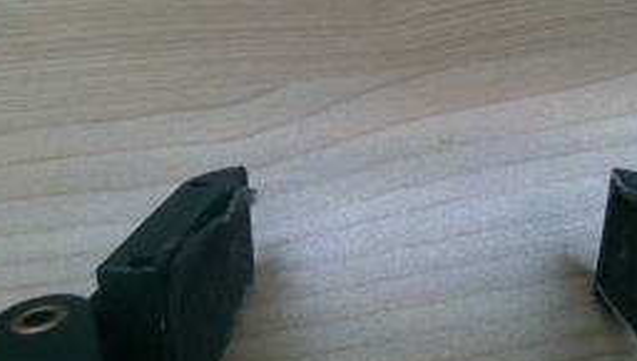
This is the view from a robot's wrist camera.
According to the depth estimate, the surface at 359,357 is 10 cm from the camera.
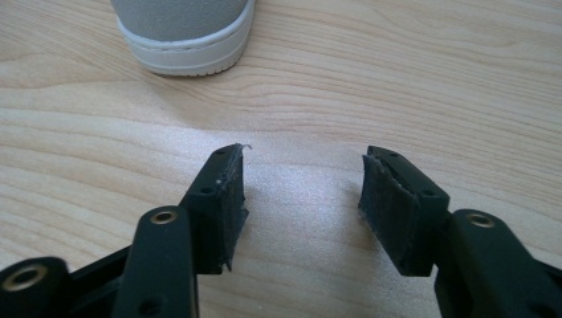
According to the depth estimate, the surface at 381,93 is 14 cm from the camera.
